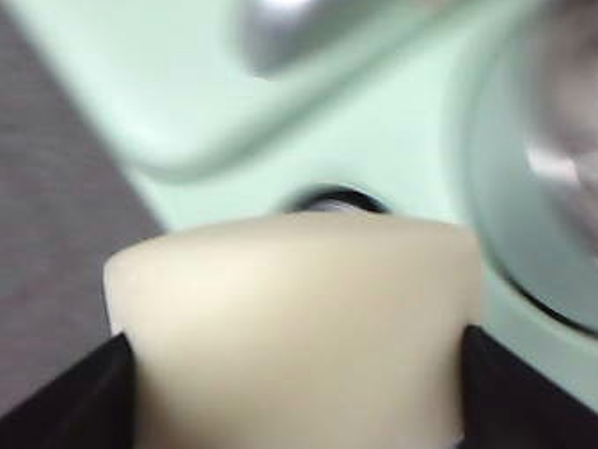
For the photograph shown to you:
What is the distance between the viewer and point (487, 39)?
30.4cm

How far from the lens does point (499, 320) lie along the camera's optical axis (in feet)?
0.974

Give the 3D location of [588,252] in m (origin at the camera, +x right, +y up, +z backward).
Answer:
(0.079, -0.008, -0.220)

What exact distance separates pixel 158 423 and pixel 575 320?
8.32 inches

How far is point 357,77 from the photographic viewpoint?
0.291 metres

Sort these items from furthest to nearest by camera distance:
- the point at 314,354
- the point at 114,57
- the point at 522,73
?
the point at 114,57 > the point at 522,73 > the point at 314,354

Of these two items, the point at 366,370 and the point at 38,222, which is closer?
the point at 366,370

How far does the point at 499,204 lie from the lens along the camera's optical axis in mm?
264

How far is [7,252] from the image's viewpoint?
343 millimetres

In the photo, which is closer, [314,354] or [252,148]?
[314,354]

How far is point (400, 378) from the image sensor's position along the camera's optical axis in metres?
0.112

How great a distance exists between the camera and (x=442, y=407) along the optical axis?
0.380 ft

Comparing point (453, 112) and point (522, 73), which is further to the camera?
point (453, 112)

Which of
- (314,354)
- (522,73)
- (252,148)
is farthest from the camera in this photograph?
(252,148)

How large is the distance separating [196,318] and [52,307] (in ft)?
0.819

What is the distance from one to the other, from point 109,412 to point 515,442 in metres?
0.051

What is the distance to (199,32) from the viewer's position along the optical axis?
10.44 inches

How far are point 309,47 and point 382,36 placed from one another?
0.030 meters

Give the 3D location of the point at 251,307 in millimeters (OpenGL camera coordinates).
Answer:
(-6, -11, -108)

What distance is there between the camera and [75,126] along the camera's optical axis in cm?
35.1

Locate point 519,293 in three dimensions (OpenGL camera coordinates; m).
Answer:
(0.081, -0.025, -0.298)

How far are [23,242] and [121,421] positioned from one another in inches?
9.90
